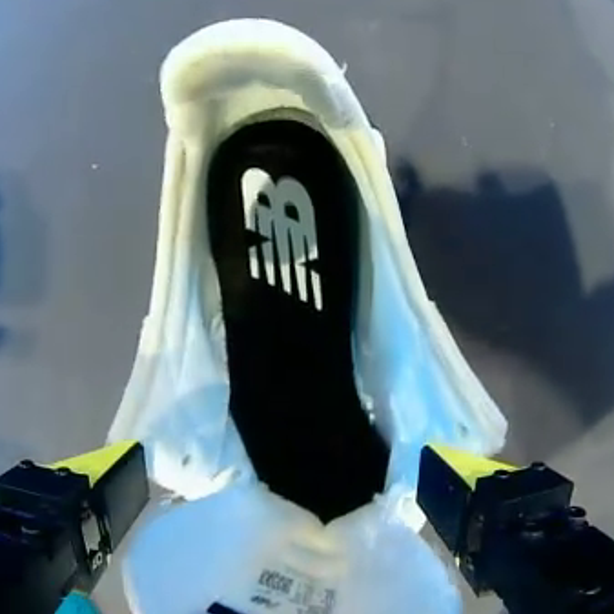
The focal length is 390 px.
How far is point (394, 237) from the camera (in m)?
0.11
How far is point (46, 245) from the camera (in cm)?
21.3
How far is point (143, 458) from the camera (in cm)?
9.9
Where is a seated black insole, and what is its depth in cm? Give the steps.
Location: (281, 192)
Opposite edges: (227, 329), (352, 314)
Span in pixels = sqrt((352 - 227)^2 + (329 - 314)^2) = 126 px
Real span ≈ 5.2 cm
Distance from the camera = focal length * real span / span in pixels = 390 * 5.2 / 126 = 16.1 cm
